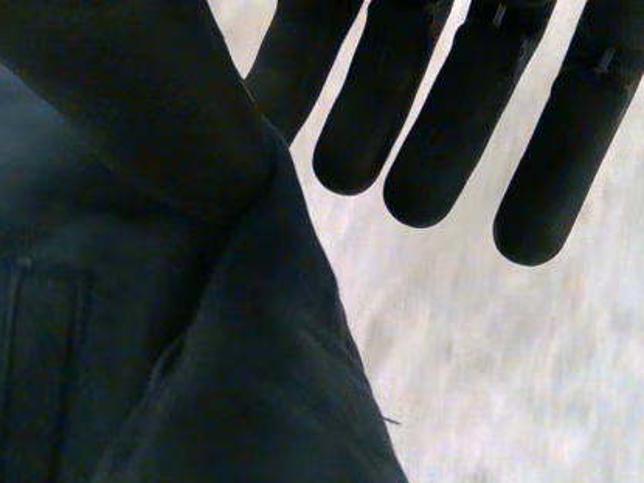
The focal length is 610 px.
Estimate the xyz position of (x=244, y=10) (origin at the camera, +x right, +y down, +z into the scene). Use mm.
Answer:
(-103, -307, 816)

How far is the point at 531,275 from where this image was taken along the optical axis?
2.017 feet

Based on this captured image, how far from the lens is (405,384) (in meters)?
0.665

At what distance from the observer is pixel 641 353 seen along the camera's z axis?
1.831 ft

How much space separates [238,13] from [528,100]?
0.407m

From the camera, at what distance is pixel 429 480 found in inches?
25.22

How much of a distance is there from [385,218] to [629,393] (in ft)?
1.007

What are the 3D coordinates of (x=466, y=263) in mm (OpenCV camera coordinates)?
(154, 23, 649)

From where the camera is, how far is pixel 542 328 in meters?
0.604

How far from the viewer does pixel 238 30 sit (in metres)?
0.817

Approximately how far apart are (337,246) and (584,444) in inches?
13.20

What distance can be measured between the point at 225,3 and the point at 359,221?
1.193 feet

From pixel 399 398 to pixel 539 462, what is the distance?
156 millimetres

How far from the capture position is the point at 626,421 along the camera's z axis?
1.837ft

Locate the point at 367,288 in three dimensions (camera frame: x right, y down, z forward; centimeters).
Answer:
(5.2, 5.3, 70.1)

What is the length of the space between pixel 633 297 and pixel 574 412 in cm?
12.4

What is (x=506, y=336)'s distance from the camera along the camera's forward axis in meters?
0.620

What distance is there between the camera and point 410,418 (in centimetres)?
65.8
